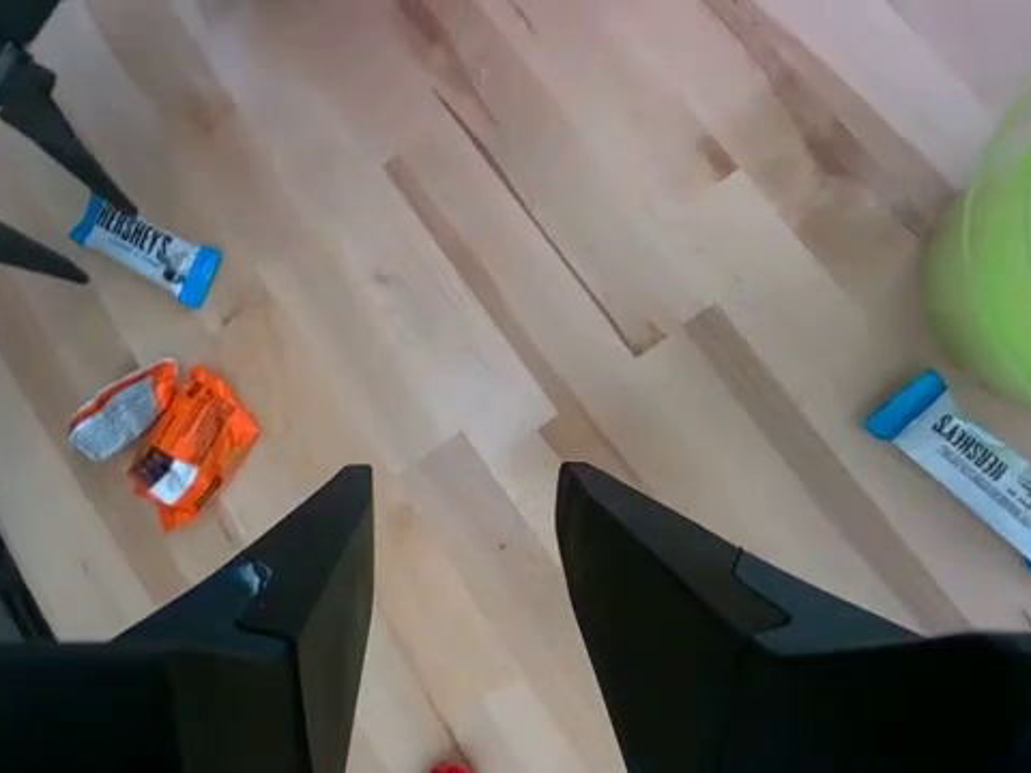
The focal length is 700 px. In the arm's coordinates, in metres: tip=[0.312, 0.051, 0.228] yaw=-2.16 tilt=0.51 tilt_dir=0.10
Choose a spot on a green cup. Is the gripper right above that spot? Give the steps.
Green cup: at (1010, 336)
Spot straight below the gripper: (605, 435)
Error right in the picture ≈ 0.128 m
Error up in the picture ≈ 0.036 m
Picture right, in the arm's axes = (cos(yaw), sin(yaw)) = (cos(-2.16), sin(-2.16)) = (-0.556, -0.831)
Picture up, in the arm's axes = (-sin(yaw), cos(yaw)) = (0.831, -0.556)
Move = error right * picture right + error up * picture up = 0.128 * (-0.556, -0.831) + 0.036 * (0.831, -0.556) = (-0.041, -0.126) m
Goal = tip + move = (0.312, 0.051) + (-0.041, -0.126) = (0.271, -0.075) m
Length of the move = sqrt((-0.041)^2 + (-0.126)^2) = 0.133 m
Lined up (within 0.02 m)? 0.133 >= 0.02, so no
